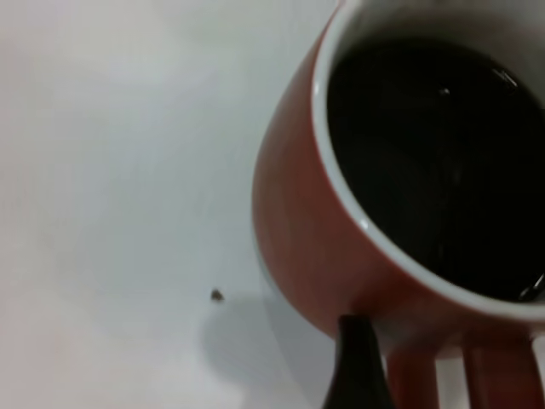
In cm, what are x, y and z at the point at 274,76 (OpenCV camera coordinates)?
(0.3, -5.4, 21.0)

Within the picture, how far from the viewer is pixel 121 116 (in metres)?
0.199

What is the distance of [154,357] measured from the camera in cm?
18.1

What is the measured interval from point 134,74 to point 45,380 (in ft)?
0.380

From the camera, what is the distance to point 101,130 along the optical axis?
0.645 feet

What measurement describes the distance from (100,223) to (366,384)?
0.415 ft

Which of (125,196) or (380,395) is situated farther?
(125,196)

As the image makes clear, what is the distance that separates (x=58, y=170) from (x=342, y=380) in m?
0.140

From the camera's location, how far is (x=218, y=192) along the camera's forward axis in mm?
197

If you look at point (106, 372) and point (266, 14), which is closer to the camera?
point (106, 372)

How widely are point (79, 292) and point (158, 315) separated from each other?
1.13 inches

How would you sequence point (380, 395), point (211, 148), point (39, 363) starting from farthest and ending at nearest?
1. point (211, 148)
2. point (39, 363)
3. point (380, 395)

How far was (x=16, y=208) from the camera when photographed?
0.619ft

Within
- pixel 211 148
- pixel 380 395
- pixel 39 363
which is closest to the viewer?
pixel 380 395

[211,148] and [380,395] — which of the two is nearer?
[380,395]

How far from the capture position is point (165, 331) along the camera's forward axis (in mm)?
184

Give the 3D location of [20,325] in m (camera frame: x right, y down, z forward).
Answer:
(-0.085, 0.040, 0.179)

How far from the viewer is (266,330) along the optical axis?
18.8cm

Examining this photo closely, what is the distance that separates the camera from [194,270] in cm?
19.0

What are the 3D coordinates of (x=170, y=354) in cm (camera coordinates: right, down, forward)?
(-3.4, 5.1, 18.2)

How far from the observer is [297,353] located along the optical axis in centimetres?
18.7

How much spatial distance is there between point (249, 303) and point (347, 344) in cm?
8.5

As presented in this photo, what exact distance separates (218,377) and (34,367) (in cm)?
6.2
